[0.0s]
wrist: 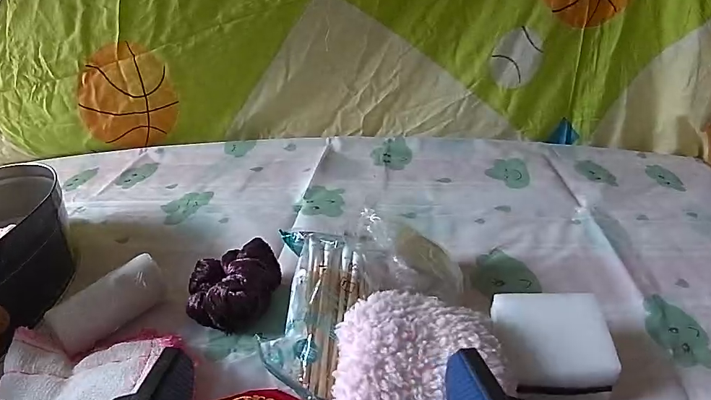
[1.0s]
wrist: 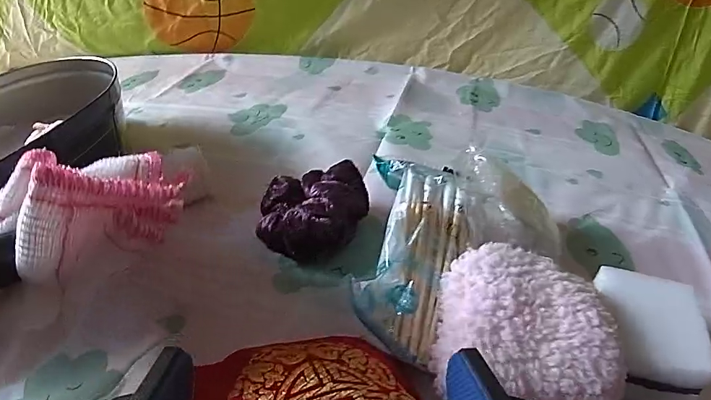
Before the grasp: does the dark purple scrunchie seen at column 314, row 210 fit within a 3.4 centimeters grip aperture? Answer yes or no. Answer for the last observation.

no

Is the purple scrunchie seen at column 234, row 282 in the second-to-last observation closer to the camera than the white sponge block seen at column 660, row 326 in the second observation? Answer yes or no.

no

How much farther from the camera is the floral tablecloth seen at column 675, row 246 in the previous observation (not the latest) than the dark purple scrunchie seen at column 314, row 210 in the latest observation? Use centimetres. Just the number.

5.1

